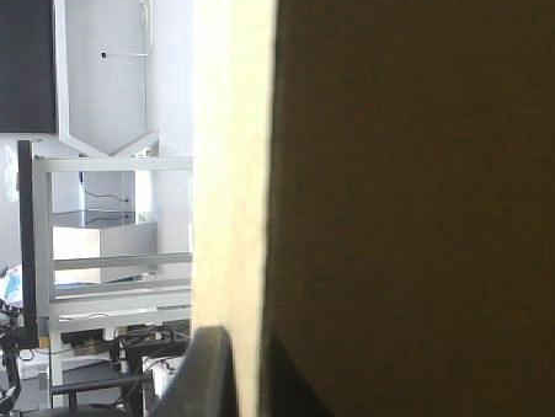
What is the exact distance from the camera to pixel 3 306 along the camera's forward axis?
259.9cm

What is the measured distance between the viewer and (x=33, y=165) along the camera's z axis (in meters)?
2.385

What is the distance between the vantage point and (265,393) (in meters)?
0.090

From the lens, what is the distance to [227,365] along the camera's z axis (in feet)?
0.333

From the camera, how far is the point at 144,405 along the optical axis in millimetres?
2521

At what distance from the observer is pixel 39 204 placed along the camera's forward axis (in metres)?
2.428

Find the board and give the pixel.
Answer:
(433, 192)

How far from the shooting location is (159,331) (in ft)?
10.681
